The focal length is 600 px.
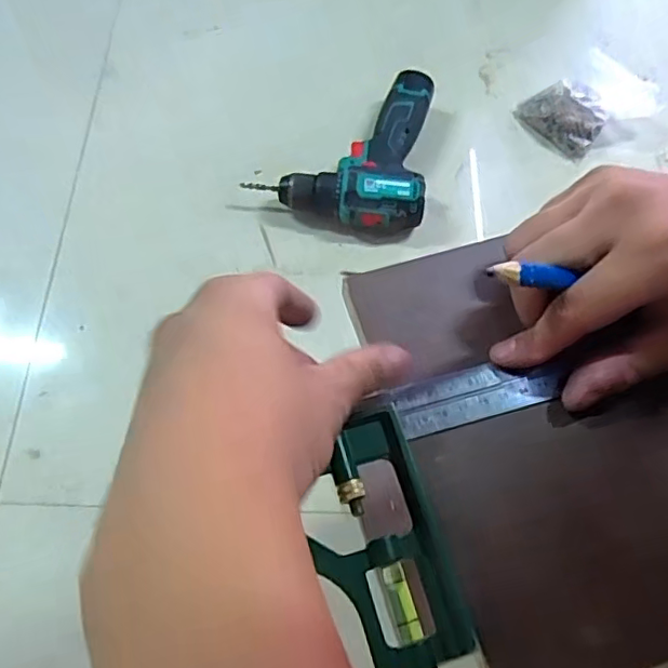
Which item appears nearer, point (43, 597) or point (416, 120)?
point (43, 597)

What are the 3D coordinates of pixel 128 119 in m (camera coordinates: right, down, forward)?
(-0.253, -0.263, 0.739)

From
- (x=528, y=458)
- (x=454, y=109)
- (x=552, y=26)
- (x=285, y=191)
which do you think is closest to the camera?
(x=528, y=458)

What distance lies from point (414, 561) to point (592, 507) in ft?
0.28

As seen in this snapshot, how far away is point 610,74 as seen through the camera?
0.72 meters

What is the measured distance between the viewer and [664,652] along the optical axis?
0.23 meters

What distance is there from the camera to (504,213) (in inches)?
26.95

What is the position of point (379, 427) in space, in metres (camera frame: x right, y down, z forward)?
(0.020, 0.042, 0.268)

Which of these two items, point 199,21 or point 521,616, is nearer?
point 521,616

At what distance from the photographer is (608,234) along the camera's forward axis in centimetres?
24.9

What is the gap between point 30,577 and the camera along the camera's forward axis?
0.52 meters

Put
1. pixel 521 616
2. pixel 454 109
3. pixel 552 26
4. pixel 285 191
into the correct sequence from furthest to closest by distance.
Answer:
pixel 552 26
pixel 454 109
pixel 285 191
pixel 521 616

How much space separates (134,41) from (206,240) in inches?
11.76

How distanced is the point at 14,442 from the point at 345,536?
41.8cm

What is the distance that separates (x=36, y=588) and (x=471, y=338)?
0.45 meters

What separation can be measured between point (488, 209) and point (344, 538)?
521 millimetres

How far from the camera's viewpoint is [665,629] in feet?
0.78

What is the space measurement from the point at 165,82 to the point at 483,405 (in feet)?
2.23

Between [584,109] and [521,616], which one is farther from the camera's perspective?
[584,109]

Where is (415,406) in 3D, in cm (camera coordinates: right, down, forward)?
(3.7, 3.3, 27.3)

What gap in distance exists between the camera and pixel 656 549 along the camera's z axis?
25.5cm

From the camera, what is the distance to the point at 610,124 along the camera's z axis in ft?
2.42

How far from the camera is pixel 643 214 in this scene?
0.802ft
